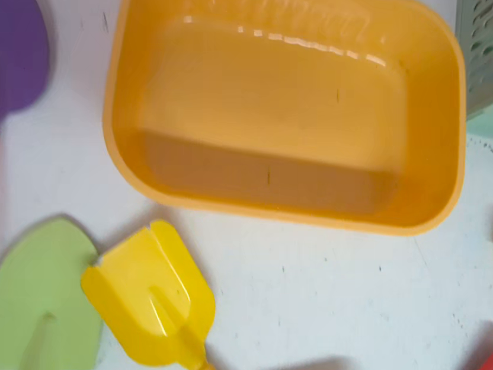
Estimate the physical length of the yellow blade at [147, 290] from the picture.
around 99 millimeters
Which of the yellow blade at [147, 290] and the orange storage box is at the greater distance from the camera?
the orange storage box
